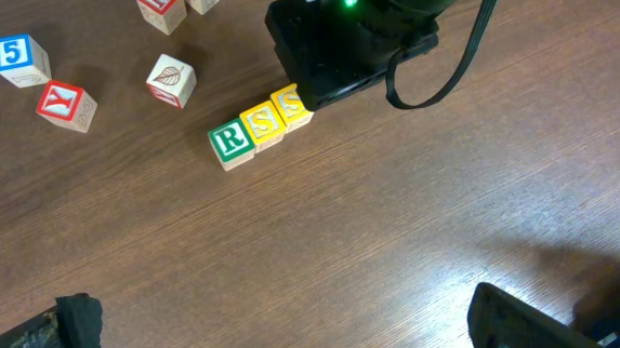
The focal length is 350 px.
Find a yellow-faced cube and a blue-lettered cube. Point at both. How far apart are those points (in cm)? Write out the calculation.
Yellow-faced cube: at (265, 125), depth ≈ 29.6 cm
Blue-lettered cube: at (20, 56), depth ≈ 28.9 cm
Difference in the image plane ≈ 21.2 cm
Depth difference = 29.6 - 28.9 = 0.7 cm
Straight-line distance = √(difference in the image plane² + depth difference²) = √(21.2² + 0.7²) = 21.2 cm
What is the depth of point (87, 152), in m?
0.311
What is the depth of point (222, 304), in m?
0.299
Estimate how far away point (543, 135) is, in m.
0.352
